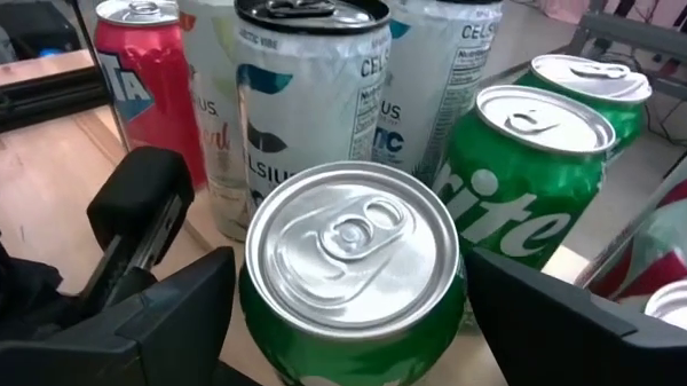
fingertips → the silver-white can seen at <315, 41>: 6.8 centimeters
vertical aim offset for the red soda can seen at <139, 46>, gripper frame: up: 6.5 centimeters
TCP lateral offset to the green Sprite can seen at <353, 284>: left: 0.4 centimeters
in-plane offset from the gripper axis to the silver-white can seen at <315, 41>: left: 1.3 centimeters, up: 6.2 centimeters
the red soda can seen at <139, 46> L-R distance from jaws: left: 11.3 centimeters
